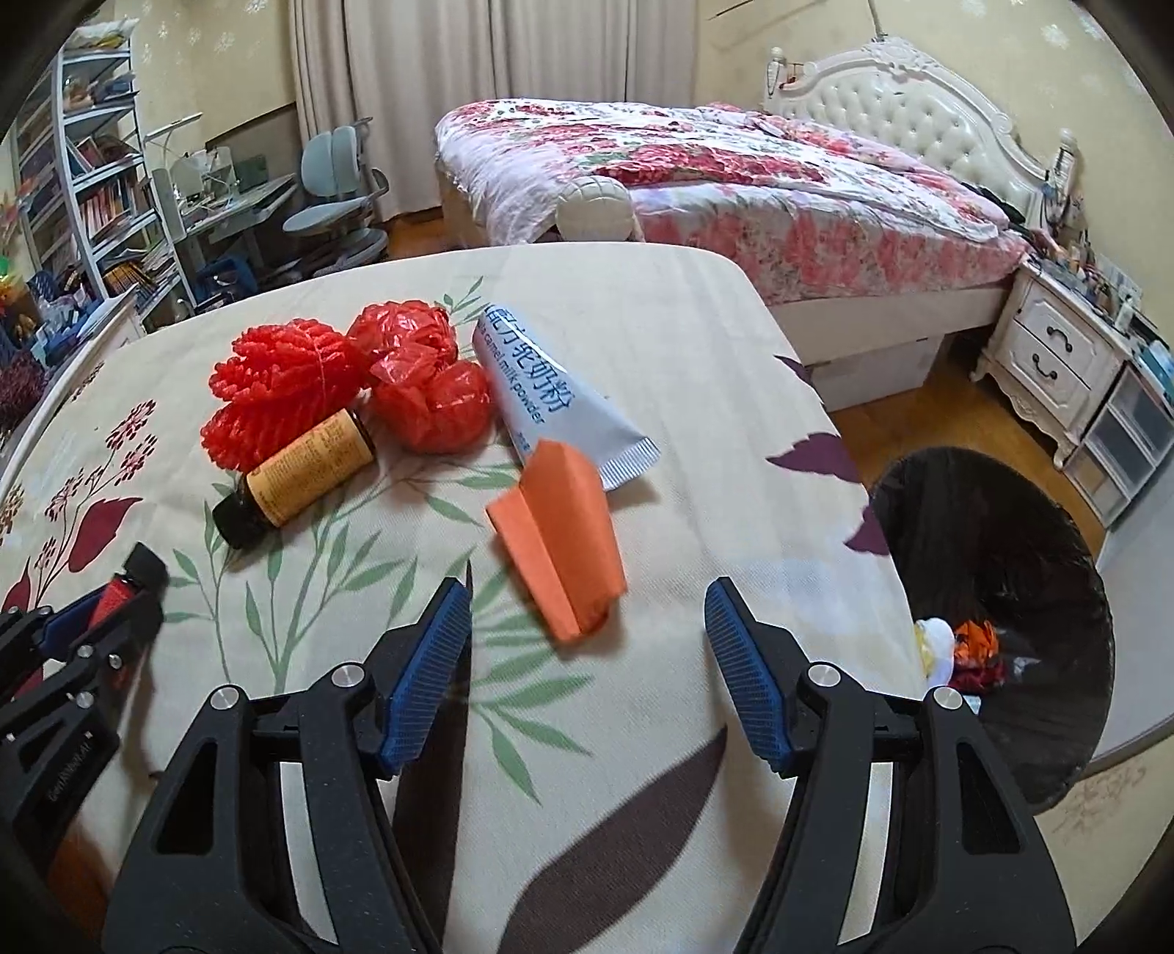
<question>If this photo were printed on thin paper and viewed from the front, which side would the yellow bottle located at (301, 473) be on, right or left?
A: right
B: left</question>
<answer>B: left</answer>
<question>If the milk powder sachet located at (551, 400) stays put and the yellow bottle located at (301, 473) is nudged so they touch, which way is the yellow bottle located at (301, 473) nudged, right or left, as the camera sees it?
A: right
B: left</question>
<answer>A: right</answer>
